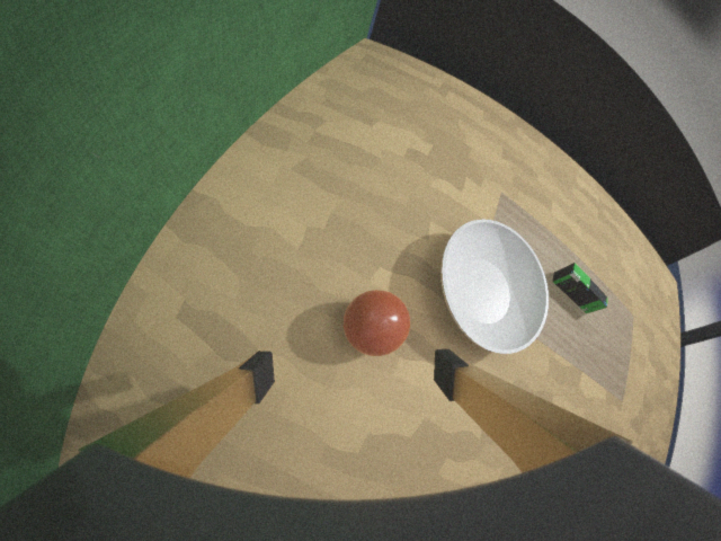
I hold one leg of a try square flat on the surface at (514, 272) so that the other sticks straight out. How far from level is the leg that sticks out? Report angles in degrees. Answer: 56 deg
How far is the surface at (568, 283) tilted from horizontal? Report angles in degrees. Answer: 90 deg
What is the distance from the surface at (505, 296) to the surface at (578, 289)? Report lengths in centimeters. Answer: 16cm
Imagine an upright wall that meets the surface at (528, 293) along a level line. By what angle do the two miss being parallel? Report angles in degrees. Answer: 48 deg
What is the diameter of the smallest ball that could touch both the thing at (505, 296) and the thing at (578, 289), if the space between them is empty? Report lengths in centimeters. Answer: 7cm
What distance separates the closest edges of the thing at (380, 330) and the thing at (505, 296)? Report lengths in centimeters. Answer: 5cm
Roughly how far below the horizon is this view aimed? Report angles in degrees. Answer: 68 deg
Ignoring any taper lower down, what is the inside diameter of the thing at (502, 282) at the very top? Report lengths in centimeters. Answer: 16cm
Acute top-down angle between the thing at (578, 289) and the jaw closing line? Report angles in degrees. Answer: 32 deg
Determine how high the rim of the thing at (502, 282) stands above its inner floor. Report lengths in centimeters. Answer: 4cm
